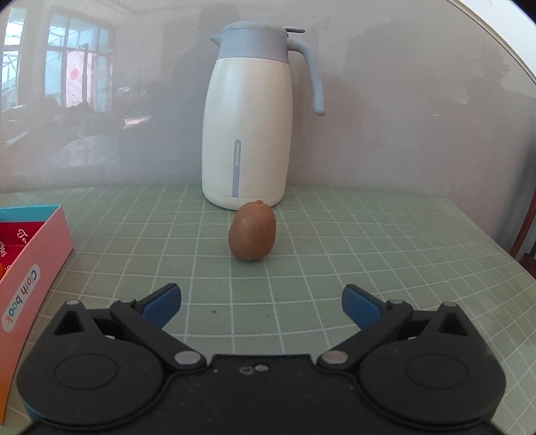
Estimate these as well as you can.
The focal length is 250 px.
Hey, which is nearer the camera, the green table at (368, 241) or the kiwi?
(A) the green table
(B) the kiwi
(B)

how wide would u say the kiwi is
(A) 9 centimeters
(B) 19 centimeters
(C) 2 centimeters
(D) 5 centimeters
(D)

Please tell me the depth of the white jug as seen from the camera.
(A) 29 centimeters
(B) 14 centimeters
(A)

